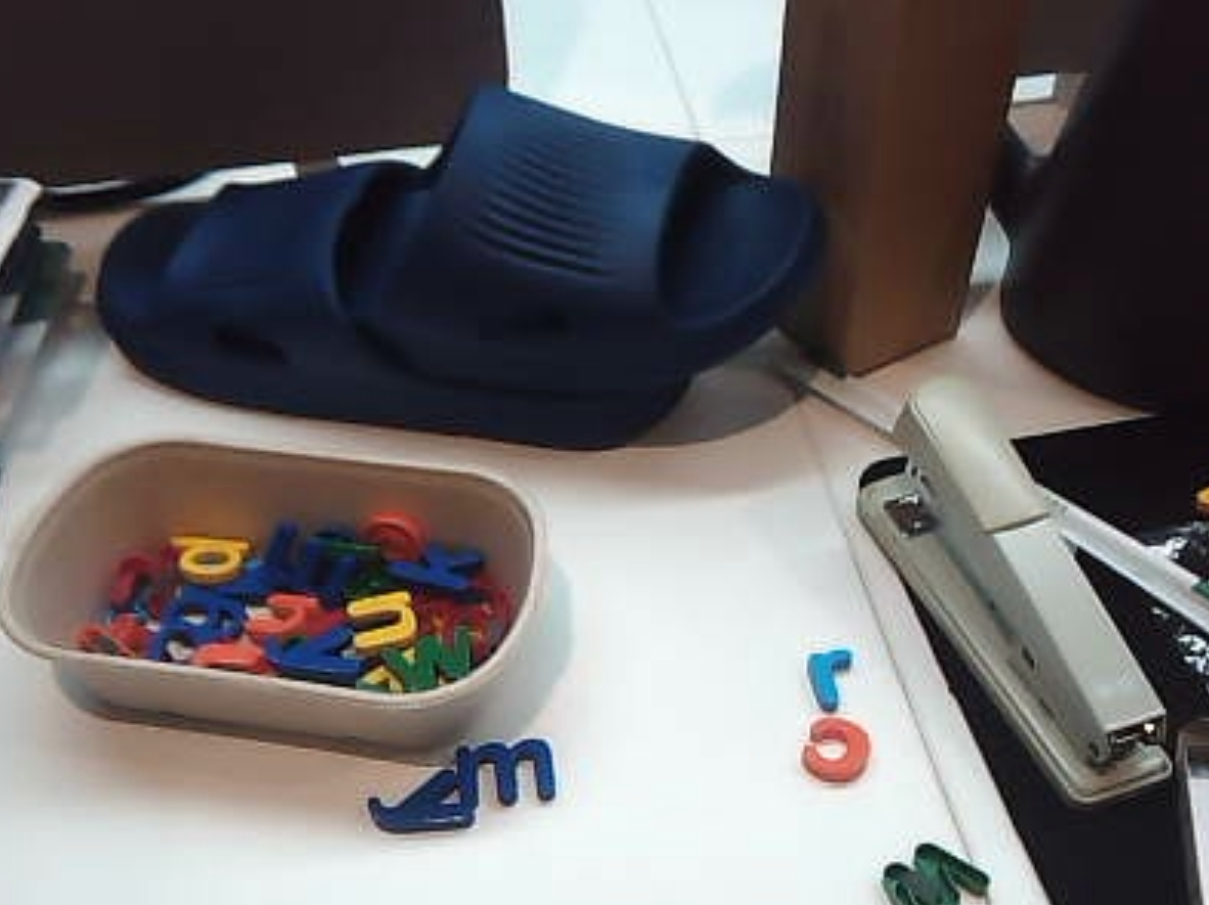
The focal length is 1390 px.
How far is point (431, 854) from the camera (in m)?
0.46
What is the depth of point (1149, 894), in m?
0.44
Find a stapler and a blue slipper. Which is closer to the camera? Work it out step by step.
Stapler: pixel (1020, 590), depth ≈ 46.6 cm
Blue slipper: pixel (458, 265), depth ≈ 54.3 cm
Depths: 46.6 < 54.3
Closer to the camera: stapler
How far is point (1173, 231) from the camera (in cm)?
54.5
